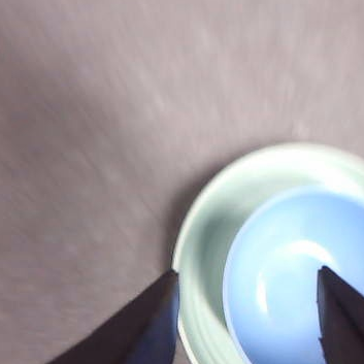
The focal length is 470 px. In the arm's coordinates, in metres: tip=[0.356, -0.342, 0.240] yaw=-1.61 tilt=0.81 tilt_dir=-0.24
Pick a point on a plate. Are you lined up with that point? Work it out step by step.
Plate: pixel (206, 242)
Spot straight below the gripper: (191, 343)
Gap right in the image ≈ 0.007 m
Gap up in the image ≈ 0.066 m
Image right, in the arm's axes = (cos(yaw), sin(yaw)) = (cos(-1.61), sin(-1.61)) = (-0.039, -0.999)
Image up, in the arm's axes = (-sin(yaw), cos(yaw)) = (0.999, -0.039)
Move = gap right × image right + gap up × image up = 0.007 × (-0.039, -0.999) + 0.066 × (0.999, -0.039) = (0.066, -0.010) m
Target = tip + move = (0.356, -0.342) + (0.066, -0.010) = (0.422, -0.352) m
Length of the move = √(0.066² + (-0.010)²) = 0.067 m
Lined up (within 0.02 m)? 0.067 ≥ 0.02, so no
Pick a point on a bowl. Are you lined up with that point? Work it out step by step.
Bowl: pixel (273, 298)
Spot straight below the gripper: (191, 343)
Gap right in the image ≈ 0.059 m
Gap up in the image ≈ 0.031 m
Image right, in the arm's axes = (cos(yaw), sin(yaw)) = (cos(-1.61), sin(-1.61)) = (-0.039, -0.999)
Image up, in the arm's axes = (-sin(yaw), cos(yaw)) = (0.999, -0.039)
Move = gap right × image right + gap up × image up = 0.059 × (-0.039, -0.999) + 0.031 × (0.999, -0.039) = (0.029, -0.060) m
Target = tip + move = (0.356, -0.342) + (0.029, -0.060) = (0.385, -0.402) m
Length of the move = √(0.029² + (-0.060)²) = 0.067 m
Lined up (within 0.02 m)? 0.067 ≥ 0.02, so no
